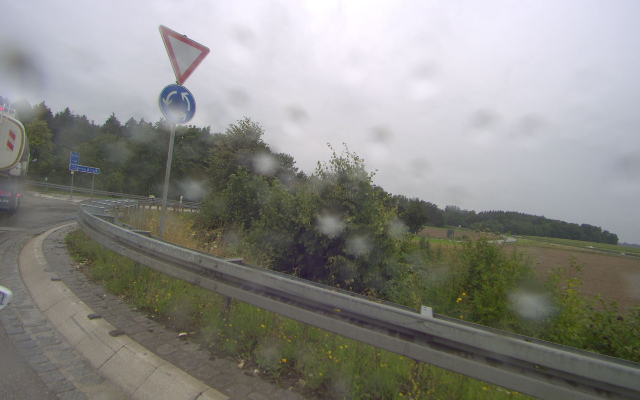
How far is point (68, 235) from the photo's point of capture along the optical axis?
300 inches

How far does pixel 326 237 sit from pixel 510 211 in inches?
145

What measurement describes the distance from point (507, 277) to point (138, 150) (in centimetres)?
4822

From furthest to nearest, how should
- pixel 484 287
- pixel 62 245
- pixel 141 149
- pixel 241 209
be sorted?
pixel 141 149, pixel 241 209, pixel 62 245, pixel 484 287

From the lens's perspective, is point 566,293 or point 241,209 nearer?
point 566,293

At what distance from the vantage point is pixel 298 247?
8.82m

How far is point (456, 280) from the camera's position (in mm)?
5298

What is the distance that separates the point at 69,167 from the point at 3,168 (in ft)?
65.0

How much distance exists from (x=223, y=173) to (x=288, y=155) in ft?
155

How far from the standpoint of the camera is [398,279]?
8.57 meters

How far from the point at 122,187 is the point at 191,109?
4425 centimetres

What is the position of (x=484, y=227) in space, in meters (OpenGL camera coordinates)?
(2.78, -0.31, -5.61)

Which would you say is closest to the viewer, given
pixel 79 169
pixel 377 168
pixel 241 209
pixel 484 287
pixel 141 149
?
pixel 484 287

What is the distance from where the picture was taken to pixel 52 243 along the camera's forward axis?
654 centimetres

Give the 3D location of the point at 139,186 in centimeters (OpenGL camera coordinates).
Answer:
(-2447, 295, -4423)

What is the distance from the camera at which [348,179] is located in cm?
823

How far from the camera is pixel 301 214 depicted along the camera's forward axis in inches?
316

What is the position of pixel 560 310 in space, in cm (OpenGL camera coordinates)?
(361, -148, -496)

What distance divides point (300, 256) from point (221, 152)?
1268 centimetres

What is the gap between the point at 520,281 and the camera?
4936 mm

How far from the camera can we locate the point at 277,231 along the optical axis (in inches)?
346

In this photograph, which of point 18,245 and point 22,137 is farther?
point 22,137
